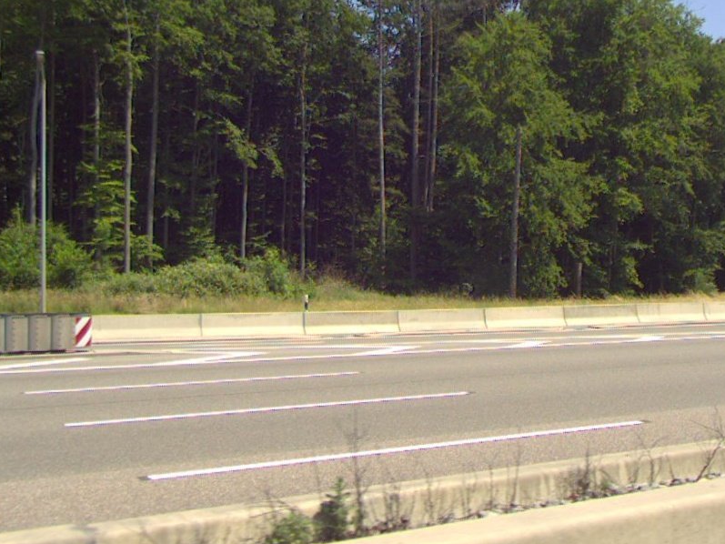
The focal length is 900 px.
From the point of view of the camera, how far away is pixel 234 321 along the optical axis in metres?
30.1

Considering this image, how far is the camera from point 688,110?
216ft

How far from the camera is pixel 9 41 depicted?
64.8 m

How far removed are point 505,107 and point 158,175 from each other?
25.4 meters

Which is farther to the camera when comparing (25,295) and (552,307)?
(25,295)

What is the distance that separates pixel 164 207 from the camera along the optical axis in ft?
215

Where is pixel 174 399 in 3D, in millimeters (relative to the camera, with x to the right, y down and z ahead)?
(-2552, 1659, 12214)

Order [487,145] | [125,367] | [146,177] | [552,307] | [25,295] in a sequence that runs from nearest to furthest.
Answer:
1. [125,367]
2. [552,307]
3. [25,295]
4. [487,145]
5. [146,177]

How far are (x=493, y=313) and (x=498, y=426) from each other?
23.8 m

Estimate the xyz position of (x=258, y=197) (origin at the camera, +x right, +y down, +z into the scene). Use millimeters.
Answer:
(-9111, -6356, 79211)

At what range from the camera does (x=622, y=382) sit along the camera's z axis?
1394 centimetres

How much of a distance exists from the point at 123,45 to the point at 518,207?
27.4 metres

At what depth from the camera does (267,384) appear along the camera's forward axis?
1389cm

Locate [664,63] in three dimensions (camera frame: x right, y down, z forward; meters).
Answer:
(22.40, -14.91, 65.98)

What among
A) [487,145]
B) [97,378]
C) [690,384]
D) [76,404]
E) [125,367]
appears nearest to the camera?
[76,404]

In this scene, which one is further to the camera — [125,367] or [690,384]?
[125,367]

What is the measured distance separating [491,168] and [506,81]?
5397 mm

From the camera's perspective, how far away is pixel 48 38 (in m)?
68.1

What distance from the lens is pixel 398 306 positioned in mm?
32216

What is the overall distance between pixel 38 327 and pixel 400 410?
12655mm

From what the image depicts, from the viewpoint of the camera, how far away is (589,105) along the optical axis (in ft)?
212

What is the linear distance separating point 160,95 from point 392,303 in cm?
4002
